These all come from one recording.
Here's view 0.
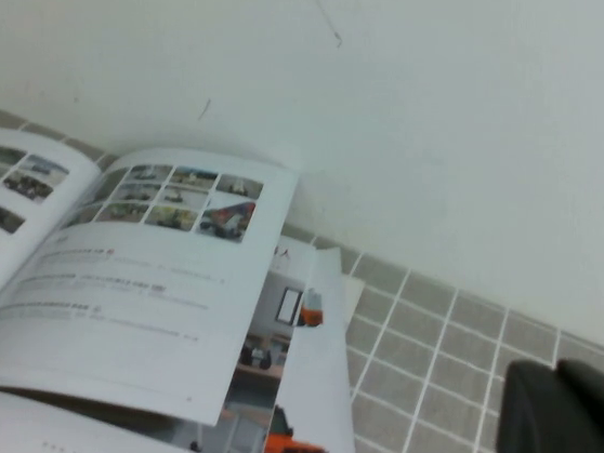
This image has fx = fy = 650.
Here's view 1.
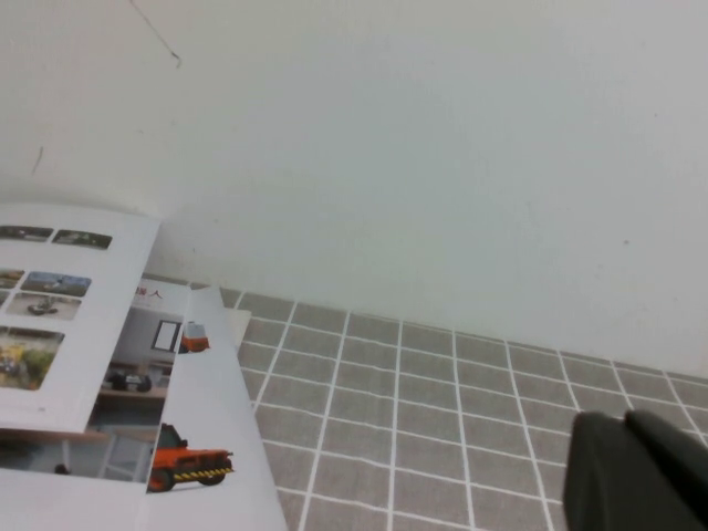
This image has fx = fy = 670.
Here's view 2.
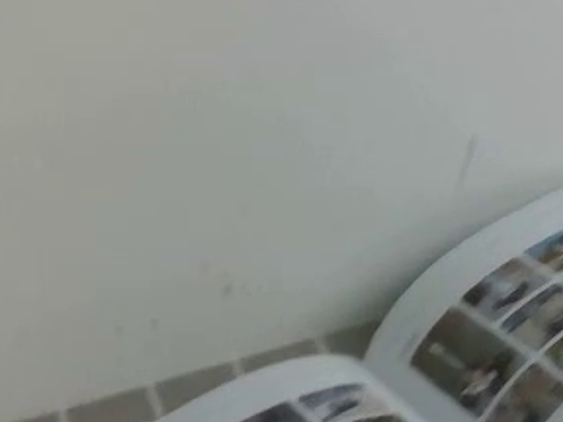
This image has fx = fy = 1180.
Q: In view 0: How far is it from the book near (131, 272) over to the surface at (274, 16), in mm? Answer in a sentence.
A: My estimate is 233 millimeters.
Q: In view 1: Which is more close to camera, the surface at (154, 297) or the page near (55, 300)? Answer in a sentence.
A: The page near (55, 300) is closest.
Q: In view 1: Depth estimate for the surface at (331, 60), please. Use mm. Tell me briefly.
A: 501 millimeters, roughly.
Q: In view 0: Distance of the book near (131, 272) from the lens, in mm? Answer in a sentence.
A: The book near (131, 272) sits about 491 millimeters away.
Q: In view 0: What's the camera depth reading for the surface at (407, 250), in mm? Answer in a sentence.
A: I'd say 620 millimeters.
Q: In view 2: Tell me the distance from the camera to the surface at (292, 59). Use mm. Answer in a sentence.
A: Its depth is about 565 millimeters.
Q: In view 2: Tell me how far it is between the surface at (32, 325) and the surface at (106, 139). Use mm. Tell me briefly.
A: About 110 millimeters, straight-line.
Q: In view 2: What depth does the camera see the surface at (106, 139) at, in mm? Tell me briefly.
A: Looks like 553 millimeters.
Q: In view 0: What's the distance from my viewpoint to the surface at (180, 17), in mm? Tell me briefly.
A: Roughly 566 millimeters.
